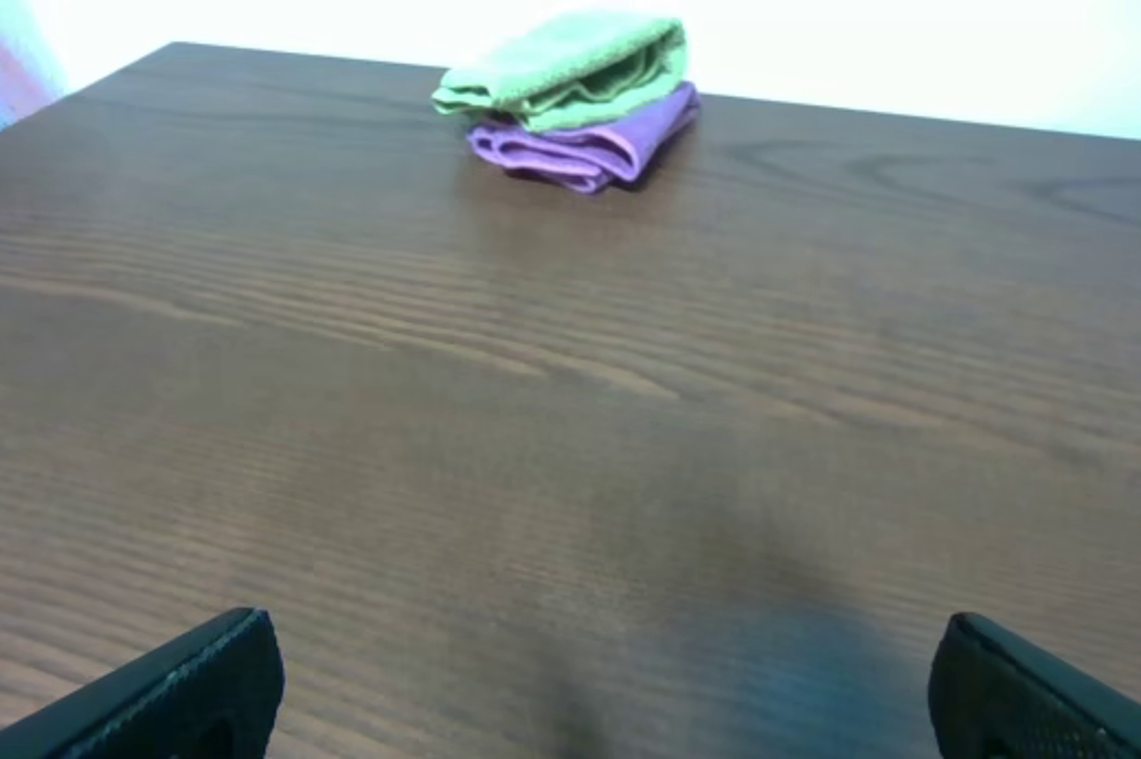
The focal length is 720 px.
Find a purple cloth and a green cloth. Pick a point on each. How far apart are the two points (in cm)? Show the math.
Purple cloth: at (582, 156), depth ~ 43.9 cm
Green cloth: at (597, 64), depth ~ 44.0 cm
Offset across the image ~ 5.8 cm
Depth offset = 44.0 - 43.9 = 0.1 cm
Total distance = sqrt(offset across the image**2 + depth offset**2) = sqrt(5.8**2 + 0.1**2) = 5.8 cm
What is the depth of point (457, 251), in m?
0.409
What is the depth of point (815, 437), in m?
0.308
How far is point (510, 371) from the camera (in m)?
0.337
